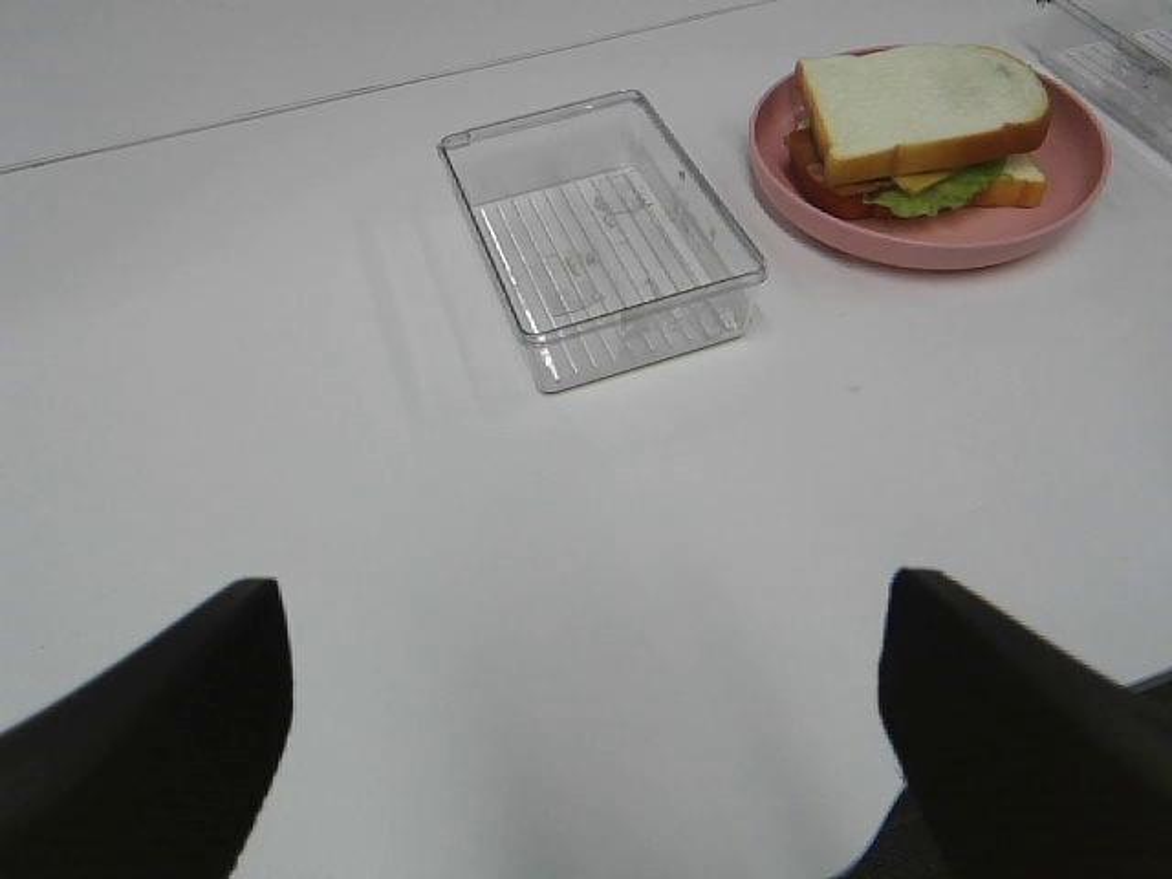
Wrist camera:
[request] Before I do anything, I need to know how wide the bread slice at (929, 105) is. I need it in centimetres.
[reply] about 13.3 cm
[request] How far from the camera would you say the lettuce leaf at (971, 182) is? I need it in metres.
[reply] about 0.527 m
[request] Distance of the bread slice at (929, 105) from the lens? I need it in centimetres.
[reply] about 52.2 cm
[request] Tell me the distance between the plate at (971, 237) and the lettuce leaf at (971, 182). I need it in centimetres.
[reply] about 3.1 cm
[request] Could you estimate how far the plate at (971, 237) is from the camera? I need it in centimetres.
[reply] about 52.9 cm
